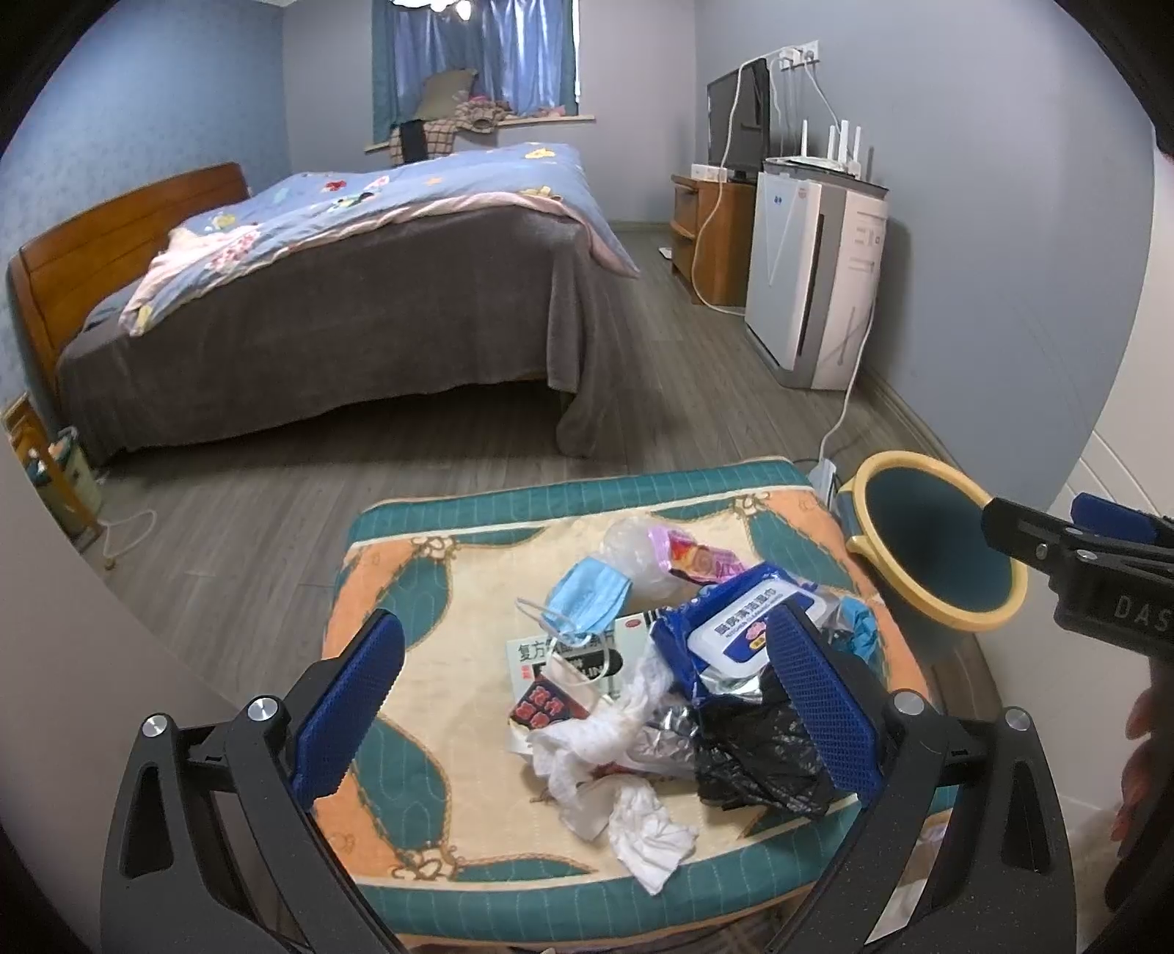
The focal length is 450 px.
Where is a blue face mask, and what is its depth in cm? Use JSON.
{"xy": [587, 599], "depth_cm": 33.3}
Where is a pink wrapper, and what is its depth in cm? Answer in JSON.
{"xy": [698, 557], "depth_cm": 36.1}
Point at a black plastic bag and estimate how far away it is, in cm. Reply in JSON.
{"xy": [756, 756], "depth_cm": 23.5}
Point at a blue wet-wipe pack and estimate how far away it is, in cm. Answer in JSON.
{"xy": [734, 624], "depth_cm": 29.3}
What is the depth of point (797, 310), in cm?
99.6
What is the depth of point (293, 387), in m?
0.855
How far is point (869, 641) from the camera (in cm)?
29.1
